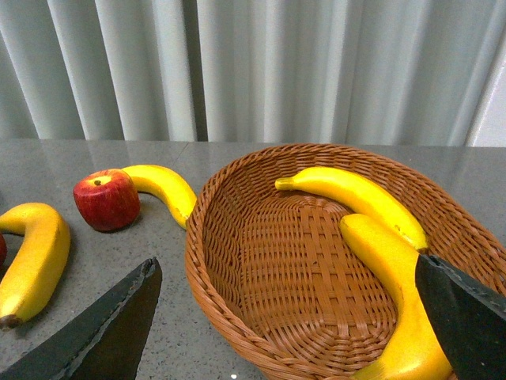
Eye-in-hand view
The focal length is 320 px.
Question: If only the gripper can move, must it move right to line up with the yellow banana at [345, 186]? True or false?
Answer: true

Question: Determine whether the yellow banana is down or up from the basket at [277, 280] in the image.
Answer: up

